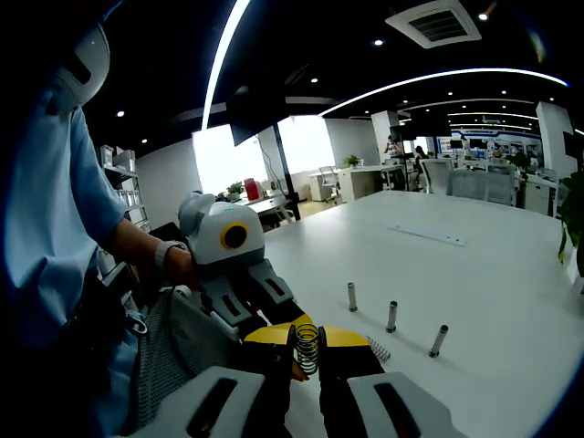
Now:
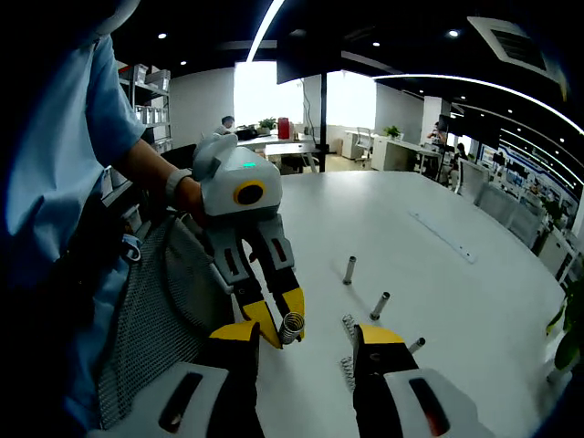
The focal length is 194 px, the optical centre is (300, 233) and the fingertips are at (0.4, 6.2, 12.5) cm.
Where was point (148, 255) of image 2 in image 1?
[154, 327]
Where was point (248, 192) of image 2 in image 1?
[233, 233]
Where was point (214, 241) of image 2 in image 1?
[210, 290]
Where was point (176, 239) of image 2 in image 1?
[177, 310]
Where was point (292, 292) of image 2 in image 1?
[299, 319]
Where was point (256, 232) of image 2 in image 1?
[249, 276]
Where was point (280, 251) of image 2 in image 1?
[276, 287]
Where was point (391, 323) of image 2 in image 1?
[408, 328]
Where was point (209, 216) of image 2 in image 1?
[201, 266]
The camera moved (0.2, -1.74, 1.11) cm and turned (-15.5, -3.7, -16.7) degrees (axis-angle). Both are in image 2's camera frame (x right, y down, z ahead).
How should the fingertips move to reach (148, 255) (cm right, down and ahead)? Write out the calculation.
Match in image 1: (154, 327)
Lens distortion: too large to triangulate
Depth ≈ 20.0 cm
Right of the camera ≈ -20.5 cm
Down from the camera ≈ 2.9 cm
From the fingertips = (right, down, depth) - fingertips = (-20.5, 2.9, 20.0) - (0.4, 6.2, 12.5) = (-20.9, -3.3, 7.5) cm
Between the fingers? no
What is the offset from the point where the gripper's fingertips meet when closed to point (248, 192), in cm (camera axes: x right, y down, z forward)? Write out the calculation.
Match in image 1: (233, 233)
Lens distortion: too large to triangulate
Depth ≈ 15.1 cm
Right of the camera ≈ -4.2 cm
Down from the camera ≈ -3.3 cm
From the fingertips = (right, down, depth) - fingertips = (-4.2, -3.3, 15.1) - (0.4, 6.2, 12.5) = (-4.6, -9.5, 2.6) cm
Between the fingers? no
